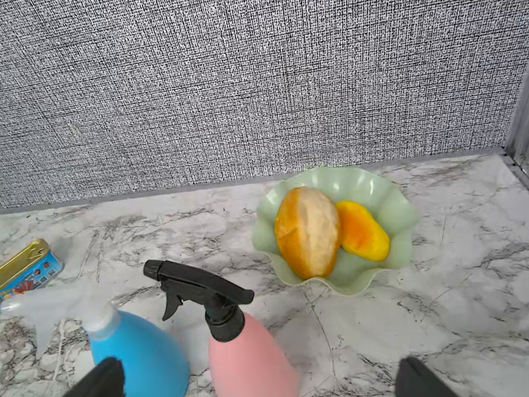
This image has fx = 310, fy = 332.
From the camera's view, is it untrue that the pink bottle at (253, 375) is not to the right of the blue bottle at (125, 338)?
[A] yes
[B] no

A

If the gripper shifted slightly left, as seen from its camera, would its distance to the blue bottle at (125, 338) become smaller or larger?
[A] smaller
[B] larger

A

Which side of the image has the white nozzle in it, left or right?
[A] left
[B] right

A

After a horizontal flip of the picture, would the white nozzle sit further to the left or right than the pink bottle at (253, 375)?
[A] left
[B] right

B

